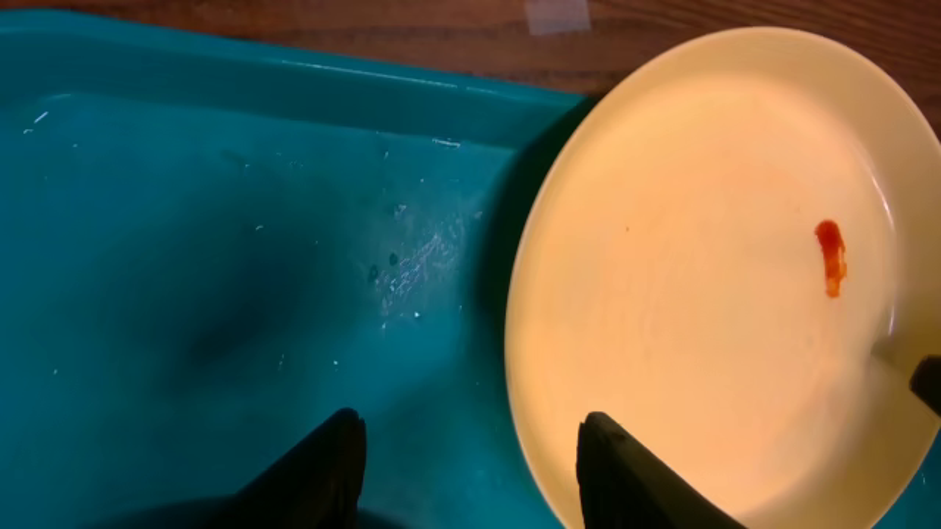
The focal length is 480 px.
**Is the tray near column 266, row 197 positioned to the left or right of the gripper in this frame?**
Left

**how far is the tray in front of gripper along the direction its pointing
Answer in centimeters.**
6.4 cm

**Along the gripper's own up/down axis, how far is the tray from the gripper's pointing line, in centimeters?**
Up: 2.8 cm

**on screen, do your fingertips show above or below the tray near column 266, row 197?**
Below

